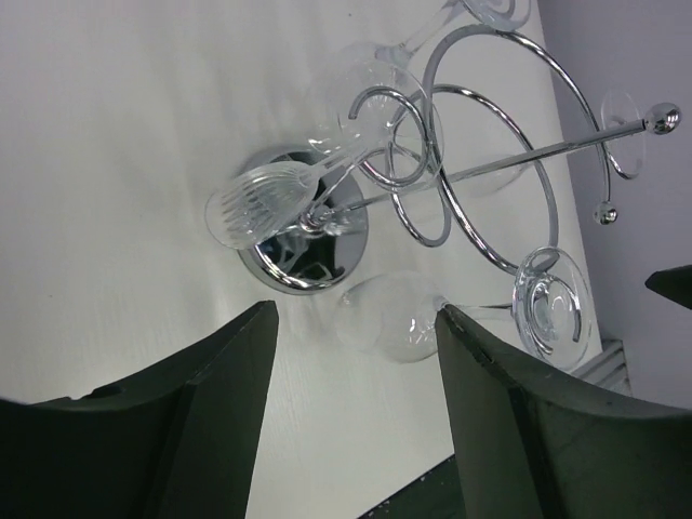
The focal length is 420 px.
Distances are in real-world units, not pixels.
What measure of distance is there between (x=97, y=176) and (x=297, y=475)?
12.27 inches

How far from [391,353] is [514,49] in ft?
1.94

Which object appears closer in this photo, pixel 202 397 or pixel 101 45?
pixel 202 397

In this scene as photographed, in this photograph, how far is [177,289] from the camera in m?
0.35

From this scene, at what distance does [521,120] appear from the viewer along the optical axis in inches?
26.37

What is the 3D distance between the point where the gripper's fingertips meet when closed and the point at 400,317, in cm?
17.9

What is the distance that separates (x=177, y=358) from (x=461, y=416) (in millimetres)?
74

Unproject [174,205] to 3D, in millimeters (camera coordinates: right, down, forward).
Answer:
(-149, -46, 353)

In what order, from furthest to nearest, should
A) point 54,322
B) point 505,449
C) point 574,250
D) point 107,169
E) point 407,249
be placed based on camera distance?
point 574,250, point 407,249, point 107,169, point 54,322, point 505,449

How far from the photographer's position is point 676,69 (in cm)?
65.1

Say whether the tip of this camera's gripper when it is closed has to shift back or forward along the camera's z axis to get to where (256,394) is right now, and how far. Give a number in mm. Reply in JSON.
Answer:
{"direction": "back", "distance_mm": 27}

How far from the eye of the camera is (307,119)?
438mm

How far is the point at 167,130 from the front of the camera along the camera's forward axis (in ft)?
1.17

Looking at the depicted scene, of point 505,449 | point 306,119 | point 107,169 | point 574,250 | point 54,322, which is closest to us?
point 505,449

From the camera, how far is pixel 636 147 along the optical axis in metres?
0.29

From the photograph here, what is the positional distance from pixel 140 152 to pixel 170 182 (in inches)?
1.25

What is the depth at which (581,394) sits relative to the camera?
0.07 m

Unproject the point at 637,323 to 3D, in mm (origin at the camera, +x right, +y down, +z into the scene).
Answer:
(520, 116, 761)

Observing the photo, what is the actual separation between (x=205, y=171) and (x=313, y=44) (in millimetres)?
193

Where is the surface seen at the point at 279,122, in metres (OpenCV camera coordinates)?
(-0.072, -0.136, 0.419)

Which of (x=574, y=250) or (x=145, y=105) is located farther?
(x=574, y=250)

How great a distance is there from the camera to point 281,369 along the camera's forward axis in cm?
39.5

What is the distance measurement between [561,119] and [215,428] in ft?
2.75

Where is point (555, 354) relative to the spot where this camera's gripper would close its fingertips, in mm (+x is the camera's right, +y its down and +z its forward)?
(112, 33, 83)

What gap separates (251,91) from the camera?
0.40 metres

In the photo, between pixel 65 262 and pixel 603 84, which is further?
pixel 603 84

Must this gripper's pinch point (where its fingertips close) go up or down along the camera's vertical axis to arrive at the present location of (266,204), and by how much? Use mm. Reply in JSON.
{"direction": "up", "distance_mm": 58}
